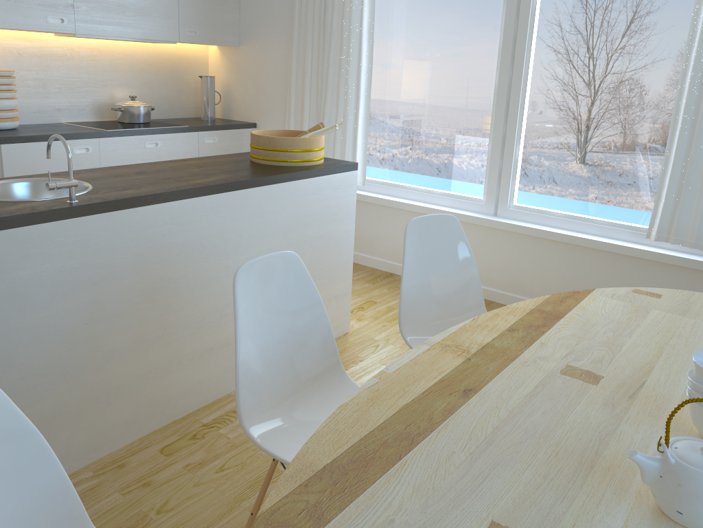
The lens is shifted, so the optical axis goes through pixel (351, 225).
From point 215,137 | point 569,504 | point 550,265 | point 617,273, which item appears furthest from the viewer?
point 215,137

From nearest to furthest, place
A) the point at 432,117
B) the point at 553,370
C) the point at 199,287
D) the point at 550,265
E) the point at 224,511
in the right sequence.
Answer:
the point at 553,370, the point at 224,511, the point at 199,287, the point at 550,265, the point at 432,117

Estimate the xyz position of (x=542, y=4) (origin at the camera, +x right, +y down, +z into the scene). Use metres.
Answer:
(1.11, -1.29, 3.55)

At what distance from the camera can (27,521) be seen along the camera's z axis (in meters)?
1.07

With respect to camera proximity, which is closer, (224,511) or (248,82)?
(224,511)

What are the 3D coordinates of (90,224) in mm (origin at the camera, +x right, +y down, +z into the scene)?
(-865, -4, 2013)

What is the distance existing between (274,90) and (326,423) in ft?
12.8

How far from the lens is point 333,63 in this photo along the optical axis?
14.1ft

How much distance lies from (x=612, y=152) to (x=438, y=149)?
3.69 feet

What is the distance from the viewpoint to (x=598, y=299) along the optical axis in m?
2.00

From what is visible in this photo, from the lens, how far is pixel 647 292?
2.09 meters

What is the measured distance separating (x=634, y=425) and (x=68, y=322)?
171 centimetres

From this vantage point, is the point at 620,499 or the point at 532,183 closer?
the point at 620,499

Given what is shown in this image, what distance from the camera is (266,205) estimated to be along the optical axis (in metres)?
2.67

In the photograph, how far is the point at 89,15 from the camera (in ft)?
12.8

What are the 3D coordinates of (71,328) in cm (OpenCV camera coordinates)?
(-94, 35, 203)

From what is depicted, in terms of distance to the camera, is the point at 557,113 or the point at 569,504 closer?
the point at 569,504

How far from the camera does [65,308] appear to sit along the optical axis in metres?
2.00

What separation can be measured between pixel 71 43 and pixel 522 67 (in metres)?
3.06

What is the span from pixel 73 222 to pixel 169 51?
329 centimetres

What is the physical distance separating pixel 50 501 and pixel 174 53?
4.35 metres

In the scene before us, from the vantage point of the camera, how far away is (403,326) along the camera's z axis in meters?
2.19

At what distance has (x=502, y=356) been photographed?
1.56 metres
